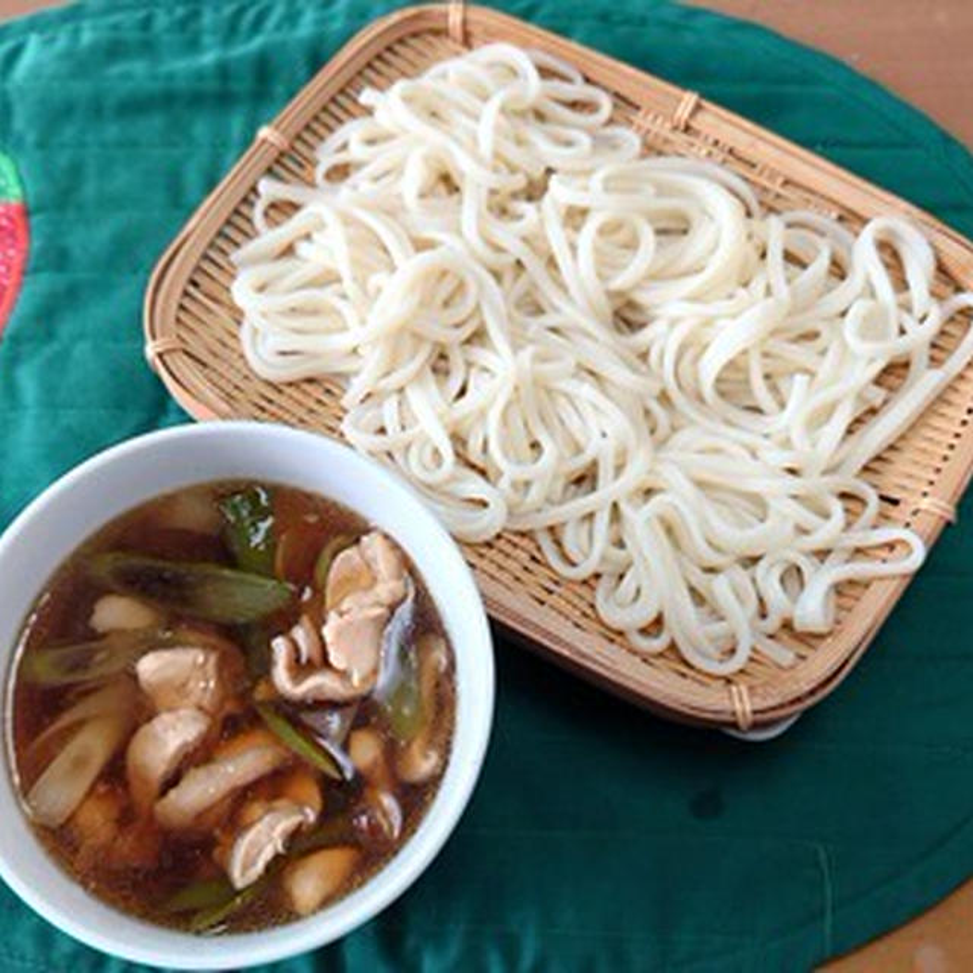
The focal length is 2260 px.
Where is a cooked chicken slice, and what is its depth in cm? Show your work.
Pixel: (344, 627)
Edges: (301, 701), (391, 541)
Size in pixels = √((391 - 301)² + (701 - 541)²) = 184 px
Physical size ≈ 4.8 cm
Distance = focal length · physical size / size in pixels = 2260 · 4.8 / 184 = 59.0 cm
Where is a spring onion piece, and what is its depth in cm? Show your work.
Pixel: (192, 587)
Edges: (87, 567), (286, 604)
Size in pixels = √((286 - 87)² + (604 - 567)²) = 202 px
Physical size ≈ 5.3 cm
Distance = focal length · physical size / size in pixels = 2260 · 5.3 / 202 = 59.3 cm
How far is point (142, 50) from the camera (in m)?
0.771
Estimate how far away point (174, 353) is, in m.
0.673
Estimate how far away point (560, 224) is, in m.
0.704
